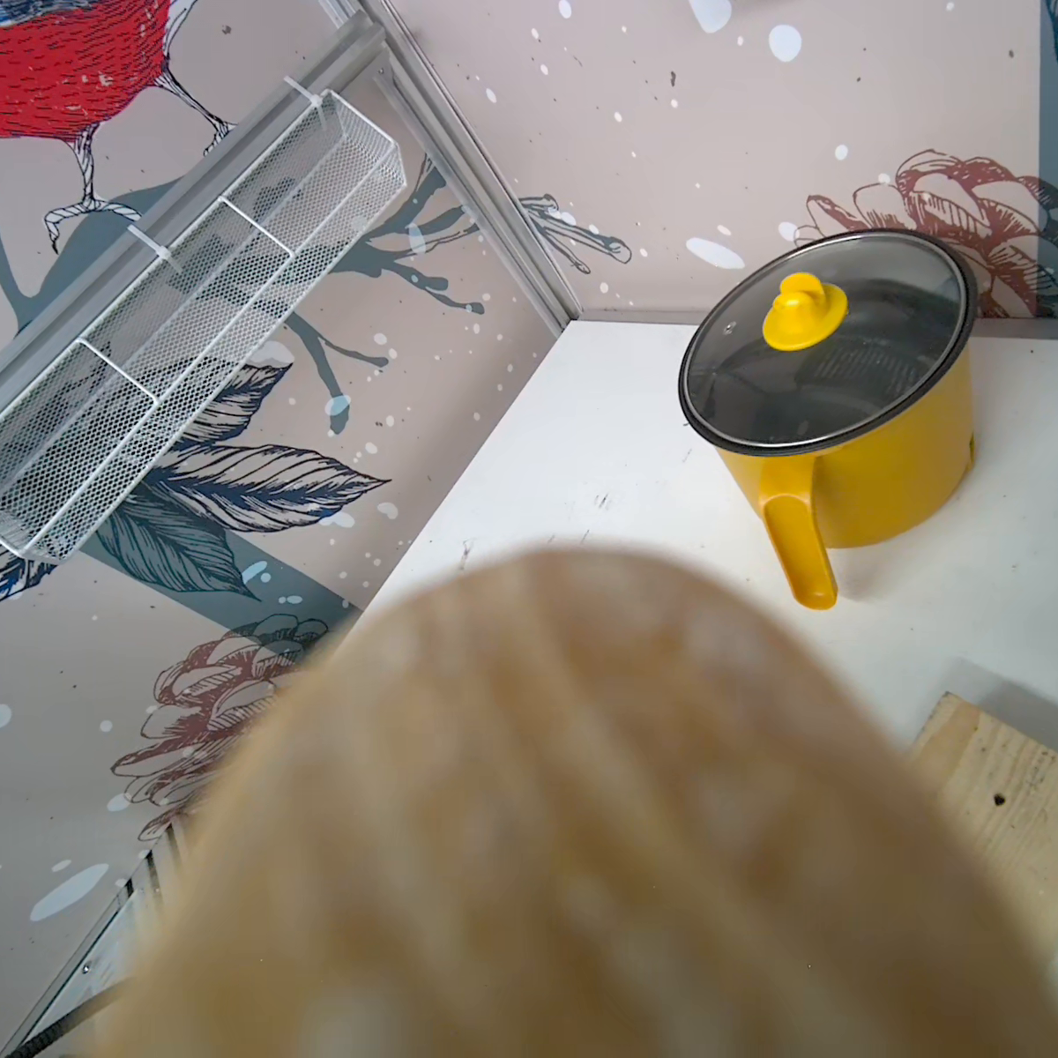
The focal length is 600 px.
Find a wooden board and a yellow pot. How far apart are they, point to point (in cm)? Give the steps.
Wooden board: pixel (1038, 813), depth ≈ 26.1 cm
Yellow pot: pixel (826, 398), depth ≈ 32.9 cm
Offset in the image plane ≈ 19.5 cm
Depth offset = 32.9 − 26.1 = 6.8 cm
Total distance = √(offset in the image plane² + depth offset²) = √(19.5² + 6.8²) = 20.7 cm
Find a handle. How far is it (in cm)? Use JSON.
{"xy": [785, 482], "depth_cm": 32.5}
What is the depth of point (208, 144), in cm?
55.0
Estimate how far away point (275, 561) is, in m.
0.68
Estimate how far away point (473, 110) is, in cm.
64.3
